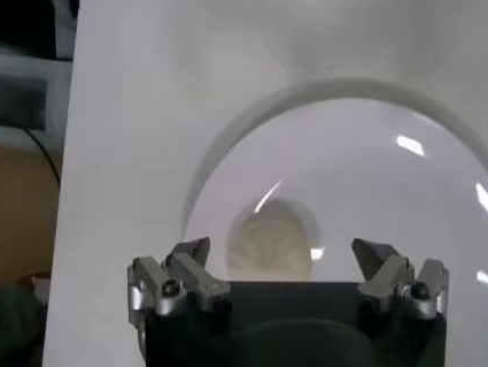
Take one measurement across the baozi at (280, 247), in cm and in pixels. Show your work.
Physical size ~ 7.9 cm
Endpoints: (227, 247), (310, 247)
Apparent size = 310 - 227 = 83 px
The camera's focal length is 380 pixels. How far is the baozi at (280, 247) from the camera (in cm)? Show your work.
Distance = focal length * physical size / apparent size = 380 * 7.9 / 83 = 36.2 cm
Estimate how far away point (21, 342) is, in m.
0.875
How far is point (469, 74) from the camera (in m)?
0.373
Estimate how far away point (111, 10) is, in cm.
37.0
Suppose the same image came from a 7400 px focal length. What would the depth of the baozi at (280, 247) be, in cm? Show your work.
Distance = focal length * physical size / apparent size = 7400 * 7.9 / 83 = 704.3 cm
